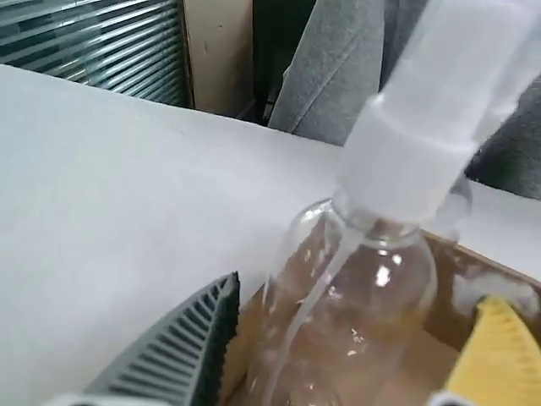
From the camera, how far is the spot at pixel x=339, y=77? No need to be exact. Say it as you would aloud.

three hundred sixty-one millimetres

From the camera, how far is the spot at pixel x=338, y=35? No need to be exact. Say it as you would aloud.

three hundred forty-eight millimetres

From the camera, how far is the spot at pixel x=12, y=233? No need to be exact. Say it as you would aloud.

two hundred eleven millimetres

From the camera, how far is the spot at pixel x=113, y=260? No need to be exact. Say it as you would aloud.

two hundred six millimetres

From the camera, how far is the spot at pixel x=226, y=145? No need to be exact. Say it as you would aloud.

three hundred six millimetres

From the camera, how far is the spot at pixel x=364, y=79? No need to be exact. Say it as you would aloud.

three hundred forty-five millimetres

How far back from the lens is the spot at pixel x=92, y=271? No need to be exact. Say it as you would aloud.

two hundred millimetres

Based on this photo, what's the distance between the spot at pixel x=339, y=77 and the spot at pixel x=12, y=233? No need to be exact. Say it as you would aloud.

two hundred ninety millimetres

